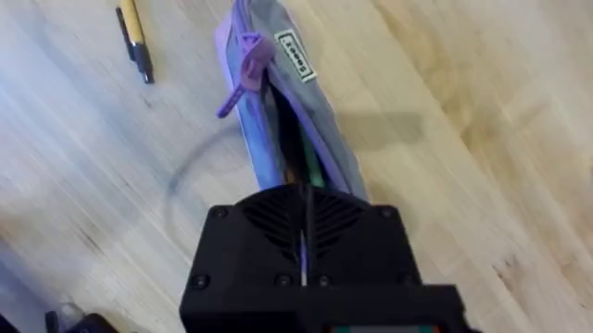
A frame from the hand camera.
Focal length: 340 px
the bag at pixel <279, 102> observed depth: 223 millimetres.
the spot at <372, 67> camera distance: 307 millimetres.
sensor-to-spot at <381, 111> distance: 315 millimetres.
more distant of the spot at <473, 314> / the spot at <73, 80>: The spot at <473, 314>.
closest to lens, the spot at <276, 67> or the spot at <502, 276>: The spot at <276, 67>.
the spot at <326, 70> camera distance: 305 millimetres.
